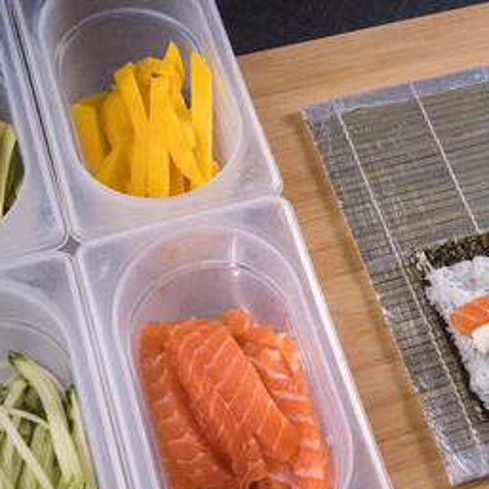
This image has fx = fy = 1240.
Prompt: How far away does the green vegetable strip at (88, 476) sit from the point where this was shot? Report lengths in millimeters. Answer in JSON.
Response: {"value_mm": 627}

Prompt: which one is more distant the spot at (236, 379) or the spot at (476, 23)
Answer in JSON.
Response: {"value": "spot at (476, 23)"}

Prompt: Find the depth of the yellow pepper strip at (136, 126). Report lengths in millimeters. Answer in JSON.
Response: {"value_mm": 719}

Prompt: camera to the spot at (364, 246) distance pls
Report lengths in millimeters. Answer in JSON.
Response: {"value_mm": 748}

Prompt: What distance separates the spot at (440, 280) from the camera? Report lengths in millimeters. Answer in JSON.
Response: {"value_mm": 730}

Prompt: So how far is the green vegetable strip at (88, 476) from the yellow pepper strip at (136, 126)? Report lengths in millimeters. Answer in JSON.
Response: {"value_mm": 211}

